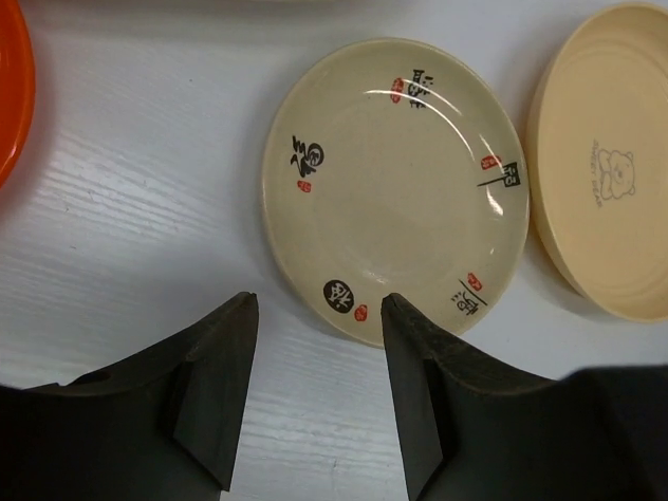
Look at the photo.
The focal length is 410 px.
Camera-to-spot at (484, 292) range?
The spot at (484, 292) sits about 22.3 cm away.
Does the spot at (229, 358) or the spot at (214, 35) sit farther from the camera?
The spot at (214, 35) is the more distant one.
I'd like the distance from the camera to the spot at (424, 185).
I'd say 22.2 cm.
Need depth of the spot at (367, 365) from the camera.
I'd say 20.9 cm.
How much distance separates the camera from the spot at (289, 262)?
18.6 cm.
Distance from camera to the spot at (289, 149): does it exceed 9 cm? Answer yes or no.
yes
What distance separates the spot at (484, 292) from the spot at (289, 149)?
12.8 cm
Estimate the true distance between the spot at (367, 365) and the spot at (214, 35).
17.0 cm
